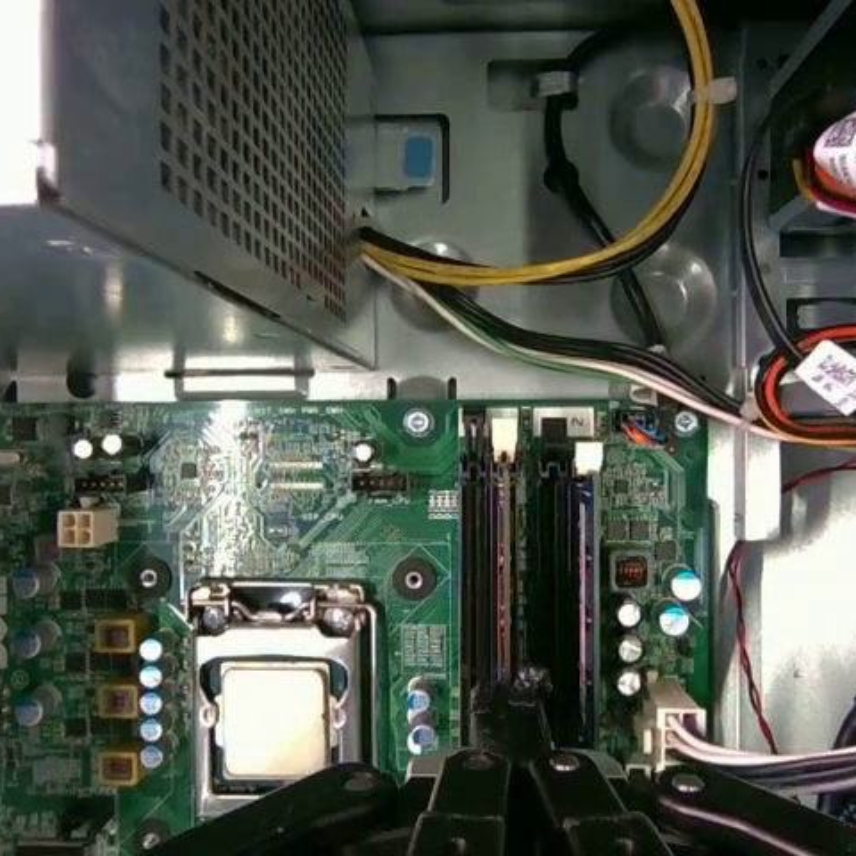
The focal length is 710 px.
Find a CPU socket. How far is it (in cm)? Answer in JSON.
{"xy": [284, 651], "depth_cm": 19.1}
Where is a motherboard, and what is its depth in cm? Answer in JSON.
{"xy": [170, 610], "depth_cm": 19.8}
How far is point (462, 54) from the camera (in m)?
0.20
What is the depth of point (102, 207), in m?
0.06
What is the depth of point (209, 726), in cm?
19.2
